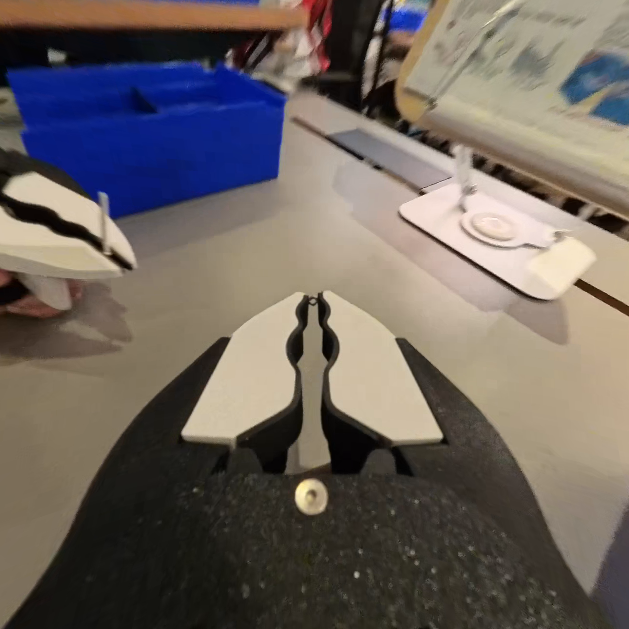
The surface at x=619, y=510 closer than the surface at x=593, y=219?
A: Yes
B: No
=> A
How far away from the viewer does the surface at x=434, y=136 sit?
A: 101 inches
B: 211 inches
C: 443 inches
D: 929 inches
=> A
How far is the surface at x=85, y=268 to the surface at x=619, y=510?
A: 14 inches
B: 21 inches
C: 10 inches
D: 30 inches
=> A
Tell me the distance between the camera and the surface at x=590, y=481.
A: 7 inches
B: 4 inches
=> A
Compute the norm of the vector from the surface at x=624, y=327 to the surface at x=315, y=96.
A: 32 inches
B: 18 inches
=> A
